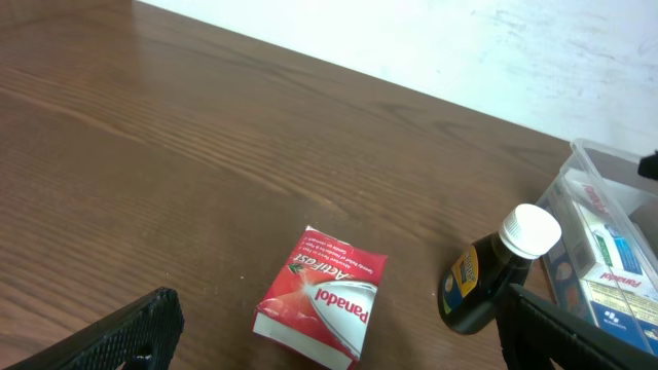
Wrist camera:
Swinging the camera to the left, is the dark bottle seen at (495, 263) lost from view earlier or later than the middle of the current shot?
earlier

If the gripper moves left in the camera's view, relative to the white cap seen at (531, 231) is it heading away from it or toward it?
away from it

